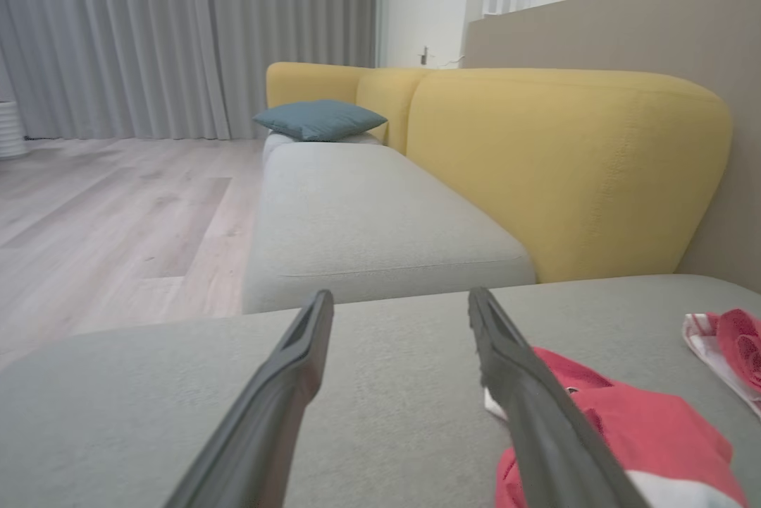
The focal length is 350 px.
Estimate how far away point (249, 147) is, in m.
3.007
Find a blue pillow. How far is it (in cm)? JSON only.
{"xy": [318, 121], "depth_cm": 151.6}
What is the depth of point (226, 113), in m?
3.182
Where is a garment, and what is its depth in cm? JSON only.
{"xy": [669, 449], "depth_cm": 21.5}
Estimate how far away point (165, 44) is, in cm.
279.4
